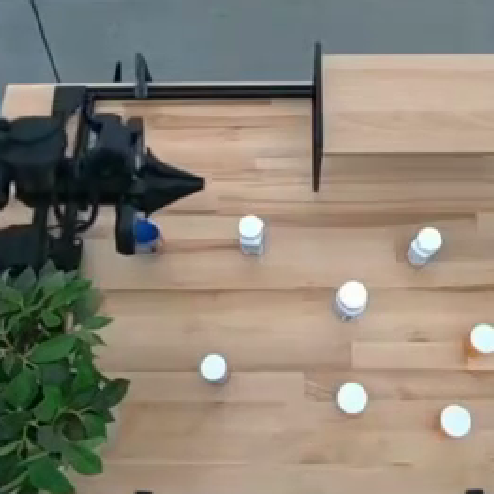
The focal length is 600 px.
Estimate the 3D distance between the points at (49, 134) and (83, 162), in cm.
7.9
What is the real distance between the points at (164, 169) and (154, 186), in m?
0.034
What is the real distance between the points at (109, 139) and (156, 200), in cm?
10.4
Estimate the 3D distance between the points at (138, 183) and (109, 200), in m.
0.040
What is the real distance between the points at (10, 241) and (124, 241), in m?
0.339
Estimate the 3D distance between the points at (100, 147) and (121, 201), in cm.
6.3
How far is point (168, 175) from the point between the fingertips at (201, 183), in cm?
4.2
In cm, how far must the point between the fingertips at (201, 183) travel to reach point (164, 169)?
4.8
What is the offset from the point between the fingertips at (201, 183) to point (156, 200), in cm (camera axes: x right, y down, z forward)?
-5.2, 2.0, -1.5
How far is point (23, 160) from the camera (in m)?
0.602
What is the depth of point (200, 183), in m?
0.728
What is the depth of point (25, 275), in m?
0.904
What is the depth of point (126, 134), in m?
0.667
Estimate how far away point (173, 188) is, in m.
0.714
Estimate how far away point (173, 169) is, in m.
0.729
